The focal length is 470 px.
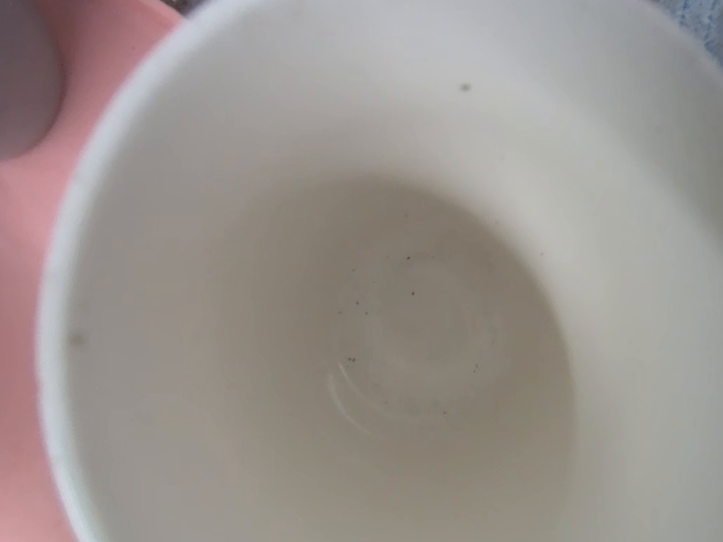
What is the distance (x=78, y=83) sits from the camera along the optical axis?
17.1cm

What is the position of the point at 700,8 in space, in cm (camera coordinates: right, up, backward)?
(10.6, 7.7, -14.0)

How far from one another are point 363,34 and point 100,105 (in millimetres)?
143

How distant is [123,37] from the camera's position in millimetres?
167

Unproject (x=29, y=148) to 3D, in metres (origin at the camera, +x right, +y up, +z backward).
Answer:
(-0.100, 0.034, -0.170)

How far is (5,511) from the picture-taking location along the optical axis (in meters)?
0.178

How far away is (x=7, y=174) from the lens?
175 millimetres

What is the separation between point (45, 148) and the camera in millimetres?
173

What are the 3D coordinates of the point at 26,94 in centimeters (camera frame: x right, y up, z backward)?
(-9.1, 4.5, -15.4)

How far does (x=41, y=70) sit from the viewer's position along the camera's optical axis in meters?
0.159

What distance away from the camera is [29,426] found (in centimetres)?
17.6

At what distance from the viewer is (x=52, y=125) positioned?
0.172 meters

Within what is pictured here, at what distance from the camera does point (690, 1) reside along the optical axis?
0.140m
